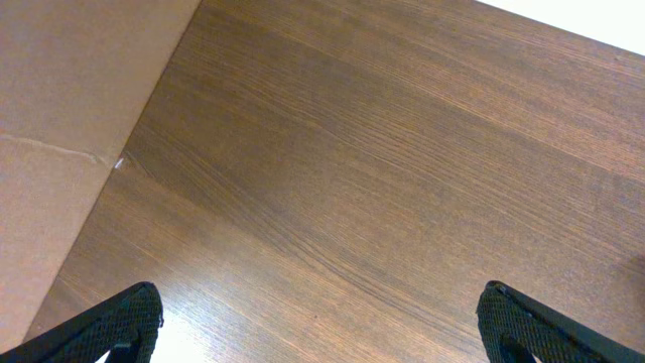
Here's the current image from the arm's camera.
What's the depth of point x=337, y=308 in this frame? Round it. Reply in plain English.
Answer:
Point x=337, y=308 lies at roughly 17 in from the camera.
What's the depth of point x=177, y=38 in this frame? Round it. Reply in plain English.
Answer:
Point x=177, y=38 lies at roughly 20 in from the camera.
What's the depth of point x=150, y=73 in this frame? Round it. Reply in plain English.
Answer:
Point x=150, y=73 lies at roughly 20 in from the camera.
